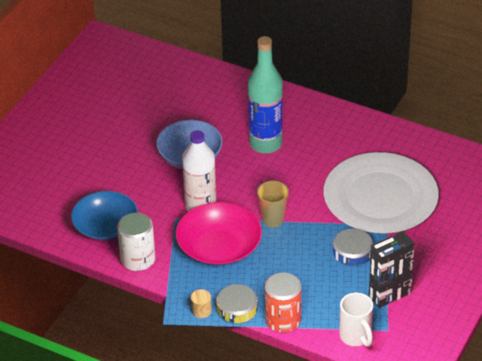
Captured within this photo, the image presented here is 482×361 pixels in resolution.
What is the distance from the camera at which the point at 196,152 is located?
12.322 ft

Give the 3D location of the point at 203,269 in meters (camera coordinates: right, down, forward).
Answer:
(-0.080, 0.190, 3.755)

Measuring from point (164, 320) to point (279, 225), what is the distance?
36.2 cm

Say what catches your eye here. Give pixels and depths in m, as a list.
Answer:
- bowl [180,140]: 4.024 m
- box [391,269]: 3.601 m

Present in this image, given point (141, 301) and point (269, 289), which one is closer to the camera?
point (269, 289)

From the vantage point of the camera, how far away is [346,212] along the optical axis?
385.3cm

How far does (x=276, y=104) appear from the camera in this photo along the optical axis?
3.914m

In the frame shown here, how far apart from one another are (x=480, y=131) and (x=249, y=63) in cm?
74.3

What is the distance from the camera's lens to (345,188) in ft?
12.839

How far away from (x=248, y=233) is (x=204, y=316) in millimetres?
245

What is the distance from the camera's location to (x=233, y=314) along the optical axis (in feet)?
11.882

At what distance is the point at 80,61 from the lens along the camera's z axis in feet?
13.945

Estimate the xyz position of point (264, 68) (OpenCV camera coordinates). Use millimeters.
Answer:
(52, -245, 3859)

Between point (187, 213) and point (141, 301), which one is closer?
point (187, 213)

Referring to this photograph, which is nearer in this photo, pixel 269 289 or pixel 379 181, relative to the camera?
pixel 269 289

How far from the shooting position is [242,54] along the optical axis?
5418 millimetres

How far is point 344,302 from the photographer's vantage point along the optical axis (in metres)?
3.578

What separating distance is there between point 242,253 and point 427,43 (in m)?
1.945
